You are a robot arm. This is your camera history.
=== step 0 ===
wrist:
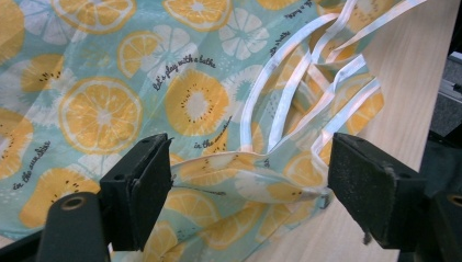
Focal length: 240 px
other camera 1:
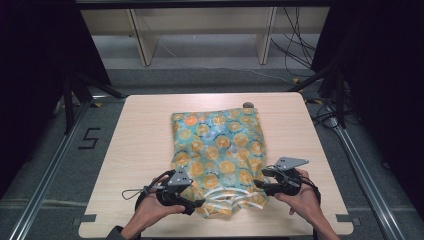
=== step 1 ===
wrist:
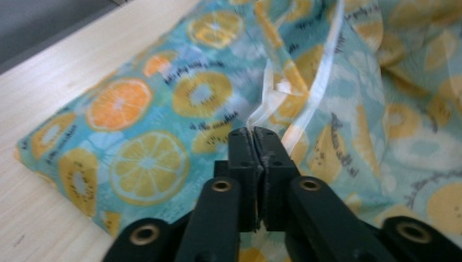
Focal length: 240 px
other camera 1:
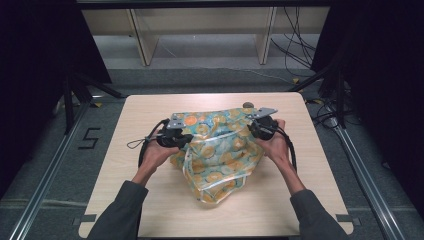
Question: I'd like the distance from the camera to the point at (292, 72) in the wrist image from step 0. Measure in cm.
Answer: 17.2

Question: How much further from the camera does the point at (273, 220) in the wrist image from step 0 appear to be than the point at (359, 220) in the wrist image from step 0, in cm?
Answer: 6.6

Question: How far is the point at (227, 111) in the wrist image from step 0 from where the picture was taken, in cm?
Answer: 17.1

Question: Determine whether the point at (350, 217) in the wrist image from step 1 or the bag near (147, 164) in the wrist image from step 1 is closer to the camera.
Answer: point at (350, 217) in the wrist image from step 1

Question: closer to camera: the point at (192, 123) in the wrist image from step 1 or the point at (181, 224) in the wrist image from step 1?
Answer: point at (181, 224) in the wrist image from step 1

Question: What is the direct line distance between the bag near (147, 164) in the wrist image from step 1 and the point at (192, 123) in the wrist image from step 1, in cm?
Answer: 4.4

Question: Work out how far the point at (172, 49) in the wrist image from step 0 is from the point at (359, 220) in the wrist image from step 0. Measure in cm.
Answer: 15.3

